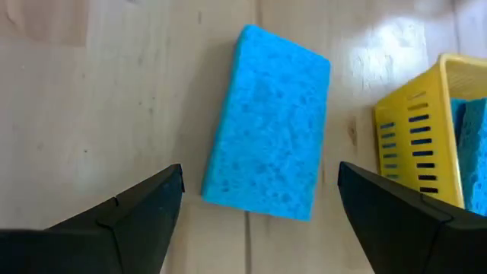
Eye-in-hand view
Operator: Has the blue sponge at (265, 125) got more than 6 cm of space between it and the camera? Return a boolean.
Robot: True
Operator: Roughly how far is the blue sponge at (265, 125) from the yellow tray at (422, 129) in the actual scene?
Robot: 9.5 cm
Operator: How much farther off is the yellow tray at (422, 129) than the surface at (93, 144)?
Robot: 2.4 cm
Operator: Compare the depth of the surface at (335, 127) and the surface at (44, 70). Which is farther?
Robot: The surface at (335, 127)
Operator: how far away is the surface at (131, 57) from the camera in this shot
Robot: 13.3 cm
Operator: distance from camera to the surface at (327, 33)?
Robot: 18.2 cm
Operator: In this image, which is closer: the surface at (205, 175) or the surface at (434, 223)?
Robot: The surface at (434, 223)
